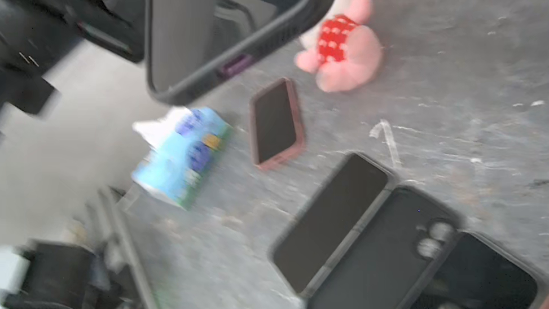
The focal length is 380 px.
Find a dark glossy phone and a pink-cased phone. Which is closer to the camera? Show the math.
Dark glossy phone: pixel (370, 288), depth: about 33.7 cm
Pink-cased phone: pixel (284, 153), depth: about 50.2 cm
Comparison: 33.7 < 50.2
Closer to the camera: dark glossy phone
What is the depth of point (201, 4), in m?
0.124
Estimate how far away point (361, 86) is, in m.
0.512
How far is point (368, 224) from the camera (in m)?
0.376
